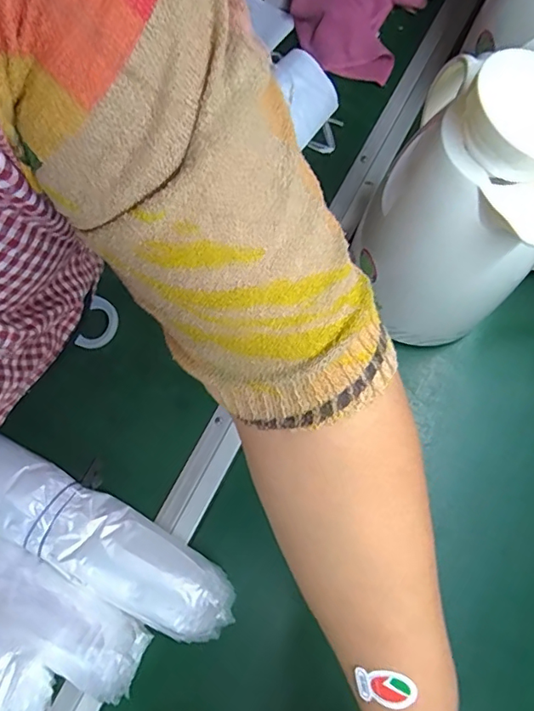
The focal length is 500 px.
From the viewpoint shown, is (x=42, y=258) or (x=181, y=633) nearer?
(x=42, y=258)

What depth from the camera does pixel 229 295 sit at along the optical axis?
209 mm

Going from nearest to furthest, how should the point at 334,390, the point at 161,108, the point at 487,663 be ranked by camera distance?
the point at 161,108, the point at 334,390, the point at 487,663

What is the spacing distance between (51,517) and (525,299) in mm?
537

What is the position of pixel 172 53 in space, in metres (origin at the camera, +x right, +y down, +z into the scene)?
(-0.031, -0.099, 0.163)

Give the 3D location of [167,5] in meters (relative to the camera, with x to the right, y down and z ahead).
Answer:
(-0.032, -0.112, 0.158)

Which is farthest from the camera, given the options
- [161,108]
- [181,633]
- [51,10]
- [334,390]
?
[181,633]

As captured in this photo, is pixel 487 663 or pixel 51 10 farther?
pixel 487 663

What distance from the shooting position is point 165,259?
0.663ft

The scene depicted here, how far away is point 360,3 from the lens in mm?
639

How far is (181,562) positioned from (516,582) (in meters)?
0.323

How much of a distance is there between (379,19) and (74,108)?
0.642 m

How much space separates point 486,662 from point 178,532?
31.5 centimetres

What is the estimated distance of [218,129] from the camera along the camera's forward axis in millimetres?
177

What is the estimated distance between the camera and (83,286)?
40.5cm

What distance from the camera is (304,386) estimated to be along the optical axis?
0.235 m

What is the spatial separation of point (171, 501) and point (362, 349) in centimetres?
33.5

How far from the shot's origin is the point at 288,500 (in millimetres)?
260

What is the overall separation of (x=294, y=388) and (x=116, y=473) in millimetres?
341

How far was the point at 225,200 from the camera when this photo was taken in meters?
0.194

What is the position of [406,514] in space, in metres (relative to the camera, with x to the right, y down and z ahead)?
(0.069, 0.078, 0.251)

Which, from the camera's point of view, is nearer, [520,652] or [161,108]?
[161,108]

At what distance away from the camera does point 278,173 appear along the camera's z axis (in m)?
0.205
